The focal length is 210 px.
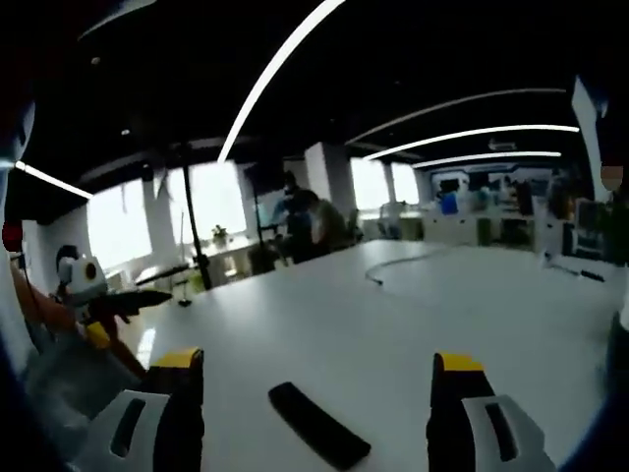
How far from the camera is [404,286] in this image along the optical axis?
1.697 ft

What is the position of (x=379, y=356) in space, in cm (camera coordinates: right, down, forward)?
(9.9, 15.6, 28.2)

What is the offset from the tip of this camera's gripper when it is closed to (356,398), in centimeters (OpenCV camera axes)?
(4.0, 12.4, 8.4)

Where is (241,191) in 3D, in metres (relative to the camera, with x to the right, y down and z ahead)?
(-1.391, -1.193, 3.619)

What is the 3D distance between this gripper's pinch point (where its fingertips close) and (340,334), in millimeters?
256

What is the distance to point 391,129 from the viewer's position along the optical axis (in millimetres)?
3407

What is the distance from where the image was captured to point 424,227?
2.396 m

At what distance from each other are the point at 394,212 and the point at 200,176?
3.373 meters

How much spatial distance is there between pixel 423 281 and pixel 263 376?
465 mm

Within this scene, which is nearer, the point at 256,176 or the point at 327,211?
the point at 256,176

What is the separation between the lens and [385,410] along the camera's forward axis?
18.1 centimetres

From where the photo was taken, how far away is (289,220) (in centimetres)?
233.6

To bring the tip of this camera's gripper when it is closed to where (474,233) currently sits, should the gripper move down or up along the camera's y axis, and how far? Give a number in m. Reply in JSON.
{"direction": "up", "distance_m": 0.293}

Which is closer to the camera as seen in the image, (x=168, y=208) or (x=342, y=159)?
(x=168, y=208)

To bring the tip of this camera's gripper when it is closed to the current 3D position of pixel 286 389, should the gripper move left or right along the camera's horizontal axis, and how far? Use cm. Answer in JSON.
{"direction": "left", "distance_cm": 4.8}

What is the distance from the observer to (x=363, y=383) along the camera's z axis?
0.235m

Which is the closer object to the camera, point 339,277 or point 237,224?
point 339,277

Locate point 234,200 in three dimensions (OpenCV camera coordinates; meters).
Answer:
(-1.500, -1.013, 3.571)

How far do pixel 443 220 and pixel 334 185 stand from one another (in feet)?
7.025

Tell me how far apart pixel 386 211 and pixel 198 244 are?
8.598ft

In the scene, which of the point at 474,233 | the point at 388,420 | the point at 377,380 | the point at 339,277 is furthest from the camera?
the point at 474,233

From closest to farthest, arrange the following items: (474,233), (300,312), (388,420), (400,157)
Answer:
(388,420) → (300,312) → (474,233) → (400,157)

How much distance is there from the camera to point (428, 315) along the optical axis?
359 millimetres

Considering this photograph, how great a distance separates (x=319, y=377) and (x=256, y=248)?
2.113 m

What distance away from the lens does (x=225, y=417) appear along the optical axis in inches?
7.43

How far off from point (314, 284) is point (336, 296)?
0.131 metres

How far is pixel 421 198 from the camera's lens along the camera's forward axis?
4591 millimetres
